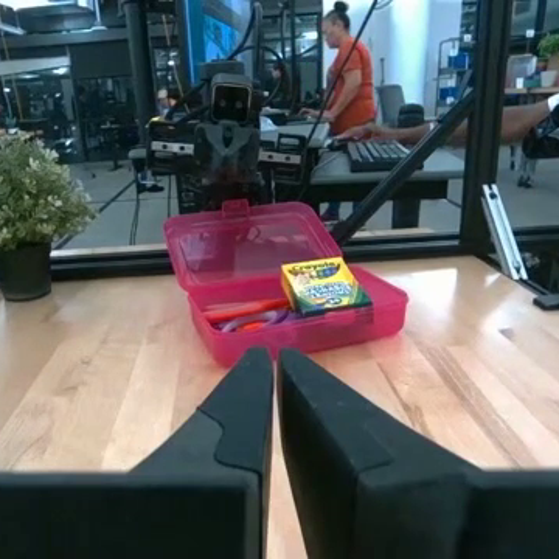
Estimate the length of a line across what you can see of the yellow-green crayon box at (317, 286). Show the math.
Actual size ≈ 7.6 cm
Opposite edges: (285, 292), (356, 280)
Apparent size = √((356 - 285)² + (292 - 280)²) = 72 px
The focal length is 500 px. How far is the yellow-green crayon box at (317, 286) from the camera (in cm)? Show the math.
Depth = focal length × actual size / apparent size = 500 × 7.6 / 72 = 52.8 cm
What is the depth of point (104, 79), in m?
4.526
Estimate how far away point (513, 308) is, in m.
0.567
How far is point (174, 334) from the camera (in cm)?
56.3
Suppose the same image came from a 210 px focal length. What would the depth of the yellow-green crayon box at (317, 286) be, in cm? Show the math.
Depth = focal length × actual size / apparent size = 210 × 7.6 / 72 = 22.2 cm
